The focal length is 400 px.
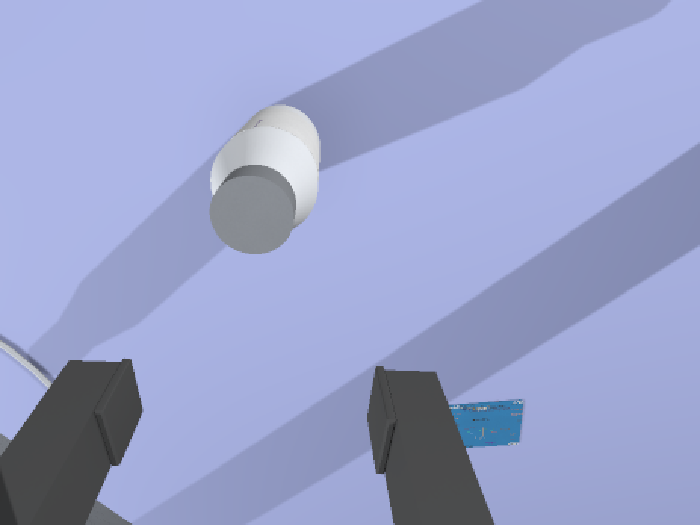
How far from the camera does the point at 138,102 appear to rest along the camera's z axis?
0.691ft

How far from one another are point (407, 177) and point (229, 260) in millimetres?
128

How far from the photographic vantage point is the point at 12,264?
25.5cm

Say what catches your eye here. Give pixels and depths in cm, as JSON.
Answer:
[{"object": "card", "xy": [489, 422], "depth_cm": 35.2}, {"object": "bottle", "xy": [263, 177], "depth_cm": 13.0}]

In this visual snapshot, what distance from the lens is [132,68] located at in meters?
0.20

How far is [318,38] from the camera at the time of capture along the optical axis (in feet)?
0.67

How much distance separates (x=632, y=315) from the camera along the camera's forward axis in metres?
0.30

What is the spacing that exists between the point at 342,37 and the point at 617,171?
0.18 m

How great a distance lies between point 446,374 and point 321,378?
3.86 inches

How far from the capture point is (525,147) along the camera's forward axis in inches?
9.45

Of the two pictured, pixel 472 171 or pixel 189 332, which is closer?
pixel 472 171

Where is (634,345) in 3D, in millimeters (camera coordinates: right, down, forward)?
(202, 60, 318)

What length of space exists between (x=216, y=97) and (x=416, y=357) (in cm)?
23.0

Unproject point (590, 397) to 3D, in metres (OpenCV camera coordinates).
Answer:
(0.186, 0.106, 0.342)

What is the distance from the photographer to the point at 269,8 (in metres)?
0.20

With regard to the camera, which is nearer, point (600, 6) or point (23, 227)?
point (600, 6)

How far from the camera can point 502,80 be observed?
0.22 metres
